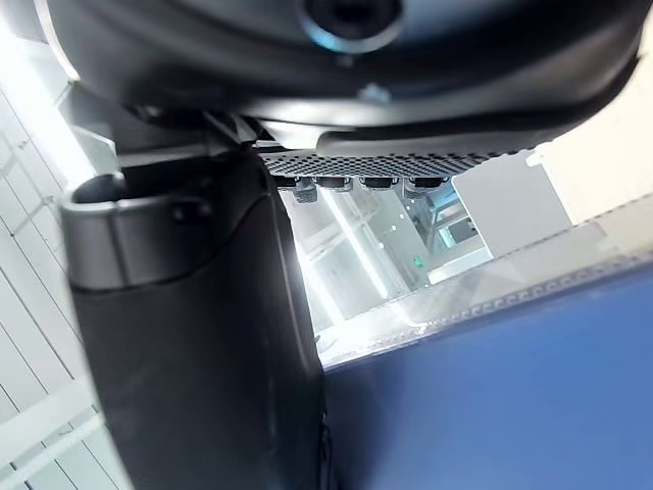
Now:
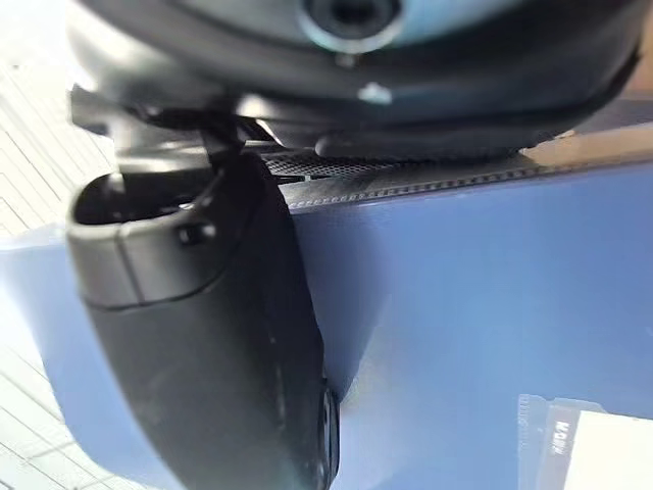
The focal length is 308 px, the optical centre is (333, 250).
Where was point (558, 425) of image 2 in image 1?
out of view
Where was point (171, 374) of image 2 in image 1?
moved
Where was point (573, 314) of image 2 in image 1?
out of view
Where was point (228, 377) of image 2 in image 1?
moved
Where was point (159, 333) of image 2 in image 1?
moved
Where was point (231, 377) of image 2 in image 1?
moved
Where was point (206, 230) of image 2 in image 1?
moved
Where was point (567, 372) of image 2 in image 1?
out of view
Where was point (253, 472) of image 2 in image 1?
out of view
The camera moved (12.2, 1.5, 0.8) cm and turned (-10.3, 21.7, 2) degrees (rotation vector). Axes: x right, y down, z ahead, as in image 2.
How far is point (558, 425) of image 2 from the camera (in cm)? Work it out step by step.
Match in image 1: out of view, so can't triangulate
Depth ≈ 8.3 cm
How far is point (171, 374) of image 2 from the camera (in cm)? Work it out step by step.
Match in image 1: it moved, so can't triangulate
Depth ≈ 5.2 cm
